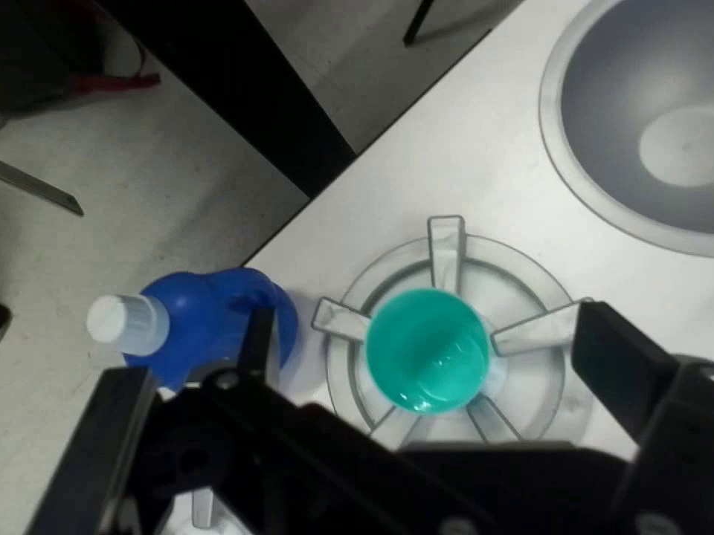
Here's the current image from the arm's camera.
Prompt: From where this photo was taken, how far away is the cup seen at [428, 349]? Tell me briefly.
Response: Along the camera's viewing axis, the cup seen at [428, 349] is 21 cm out.

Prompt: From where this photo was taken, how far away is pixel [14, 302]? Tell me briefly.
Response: Along the camera's viewing axis, pixel [14, 302] is 105 cm out.

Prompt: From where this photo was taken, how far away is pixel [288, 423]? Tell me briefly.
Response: Along the camera's viewing axis, pixel [288, 423] is 9 cm out.

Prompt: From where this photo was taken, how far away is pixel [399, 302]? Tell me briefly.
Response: Along the camera's viewing axis, pixel [399, 302] is 20 cm out.

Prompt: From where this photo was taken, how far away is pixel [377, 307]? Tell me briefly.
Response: Along the camera's viewing axis, pixel [377, 307] is 30 cm out.

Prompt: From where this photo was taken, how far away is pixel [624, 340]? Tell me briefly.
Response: Along the camera's viewing axis, pixel [624, 340] is 14 cm out.

